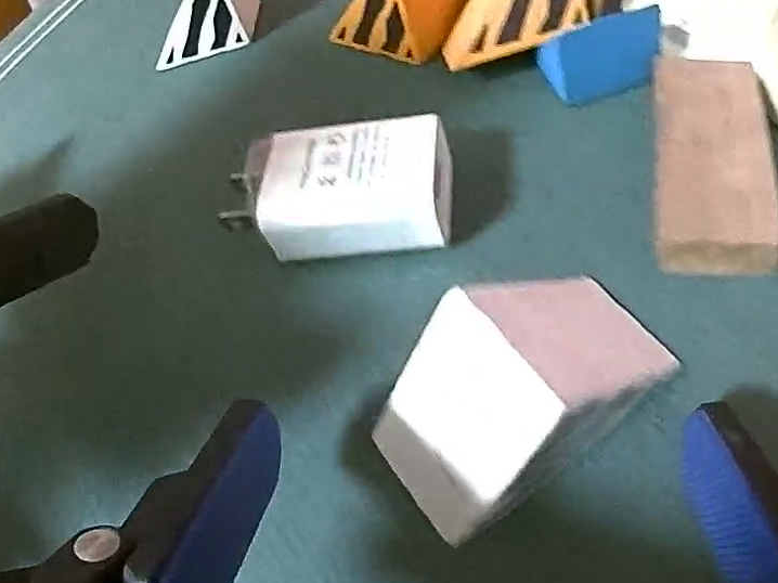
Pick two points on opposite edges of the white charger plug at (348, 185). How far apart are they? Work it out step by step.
Actual span ≈ 3.2 cm
Edge pixels: (342, 124), (356, 255)
Span in pixels = √((356 − 342)² + (255 − 124)²) = 132 px
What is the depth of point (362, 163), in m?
0.151
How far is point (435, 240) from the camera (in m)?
0.154
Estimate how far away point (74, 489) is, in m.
0.134
